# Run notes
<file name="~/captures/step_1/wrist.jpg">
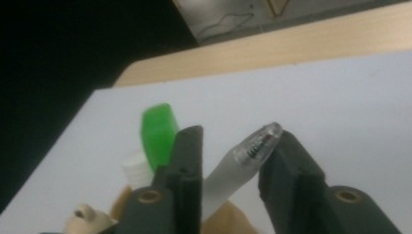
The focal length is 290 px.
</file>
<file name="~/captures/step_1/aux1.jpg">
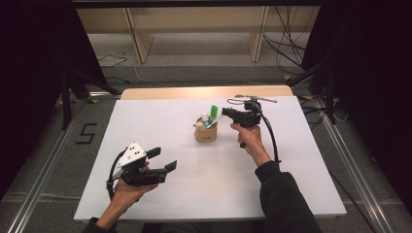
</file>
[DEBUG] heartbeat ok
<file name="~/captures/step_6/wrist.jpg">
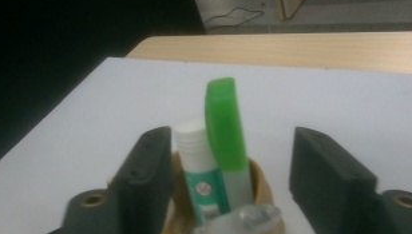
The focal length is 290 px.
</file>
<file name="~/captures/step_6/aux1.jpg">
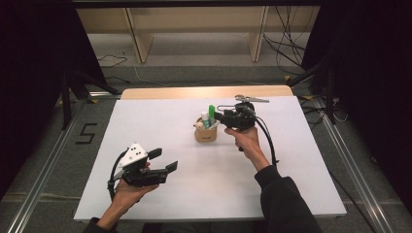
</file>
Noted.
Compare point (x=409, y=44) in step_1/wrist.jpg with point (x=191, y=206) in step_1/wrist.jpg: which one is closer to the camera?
point (x=191, y=206) in step_1/wrist.jpg
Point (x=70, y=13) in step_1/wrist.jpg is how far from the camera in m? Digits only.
0.992
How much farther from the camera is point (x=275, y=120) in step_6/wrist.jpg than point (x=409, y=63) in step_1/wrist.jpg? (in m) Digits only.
0.054
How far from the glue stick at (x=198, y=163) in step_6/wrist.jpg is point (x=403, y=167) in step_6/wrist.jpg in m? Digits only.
0.154
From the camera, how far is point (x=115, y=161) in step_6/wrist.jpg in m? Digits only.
0.328
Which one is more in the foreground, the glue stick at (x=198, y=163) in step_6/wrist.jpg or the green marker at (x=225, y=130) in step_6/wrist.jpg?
green marker
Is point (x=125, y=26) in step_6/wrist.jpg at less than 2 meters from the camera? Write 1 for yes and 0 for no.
1
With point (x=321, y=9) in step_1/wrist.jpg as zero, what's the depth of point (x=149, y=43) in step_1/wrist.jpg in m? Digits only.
-0.306
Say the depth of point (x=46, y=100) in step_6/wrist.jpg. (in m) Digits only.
0.956
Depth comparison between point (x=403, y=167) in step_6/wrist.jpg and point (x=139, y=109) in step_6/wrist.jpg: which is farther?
point (x=139, y=109) in step_6/wrist.jpg
